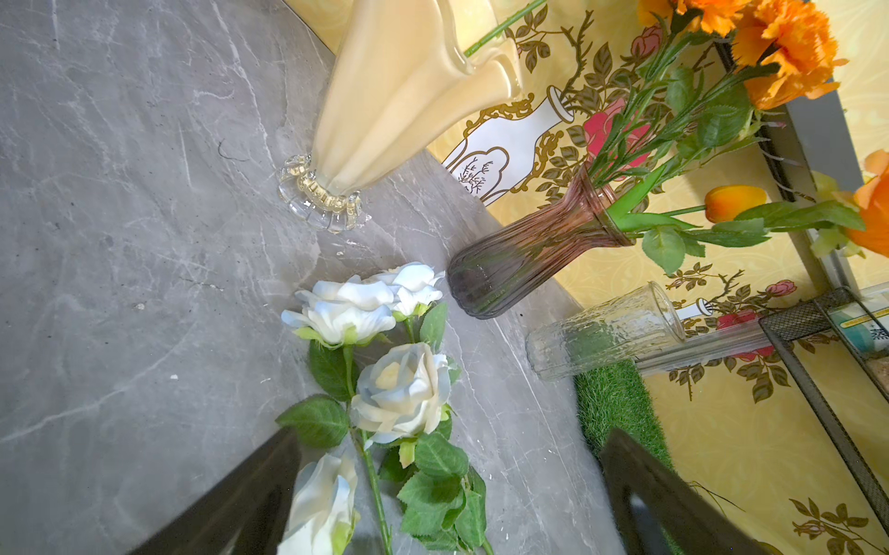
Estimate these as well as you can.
In camera coordinates, the green stem at (486,37) has a depth of 26 centimeters.
The horizontal offset in the image from the tool tip to the orange rose at (782,26) is 23 centimeters to the right.
The up/down offset of the orange-yellow tulip at (729,199) from the tool axis, in the tool frame, is 1 centimeter up.
To be level with the pale blue-white rose at (403,390), the gripper must still advance 10 centimeters.
The orange-yellow tulip at (729,199) lies ahead of the gripper tips, along the gripper axis, by 23 centimeters.
The image puts the orange rose at (782,26) at a depth of 21 centimeters.
